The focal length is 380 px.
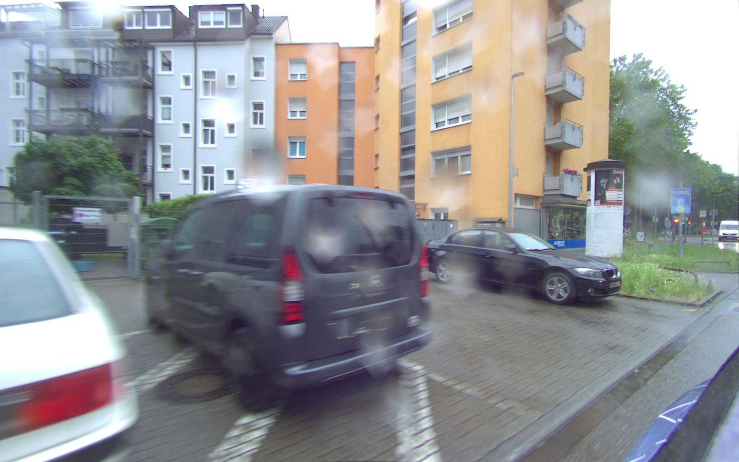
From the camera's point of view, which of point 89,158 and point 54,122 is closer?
point 89,158

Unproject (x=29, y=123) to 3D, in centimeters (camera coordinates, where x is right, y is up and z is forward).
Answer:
(-2279, 676, 2600)

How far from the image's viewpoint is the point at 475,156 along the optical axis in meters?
20.7

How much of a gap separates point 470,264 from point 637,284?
3784 mm

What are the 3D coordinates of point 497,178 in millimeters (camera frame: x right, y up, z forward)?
(6842, 2390, 19607)

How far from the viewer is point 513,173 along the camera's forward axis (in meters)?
18.9

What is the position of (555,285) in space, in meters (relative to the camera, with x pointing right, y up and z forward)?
(3.72, -1.11, 7.44)

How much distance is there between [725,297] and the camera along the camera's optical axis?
27.3 feet

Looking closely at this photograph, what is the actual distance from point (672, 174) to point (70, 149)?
57.3m

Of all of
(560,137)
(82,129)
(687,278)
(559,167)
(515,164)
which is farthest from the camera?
(82,129)

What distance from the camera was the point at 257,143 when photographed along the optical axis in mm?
27842

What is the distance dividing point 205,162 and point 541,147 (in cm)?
2170

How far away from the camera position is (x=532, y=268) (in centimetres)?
773

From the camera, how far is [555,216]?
2326 cm

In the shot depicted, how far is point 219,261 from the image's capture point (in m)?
3.44

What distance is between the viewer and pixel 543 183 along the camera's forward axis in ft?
69.7

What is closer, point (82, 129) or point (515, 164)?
point (515, 164)

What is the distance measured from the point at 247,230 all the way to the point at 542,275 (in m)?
6.40

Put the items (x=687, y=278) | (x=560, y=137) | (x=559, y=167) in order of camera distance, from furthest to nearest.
(x=559, y=167)
(x=560, y=137)
(x=687, y=278)

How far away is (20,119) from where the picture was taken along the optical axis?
27646 millimetres

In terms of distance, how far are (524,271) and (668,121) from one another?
3581 cm

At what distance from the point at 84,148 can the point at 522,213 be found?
19.7m

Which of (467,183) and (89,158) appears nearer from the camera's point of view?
(89,158)
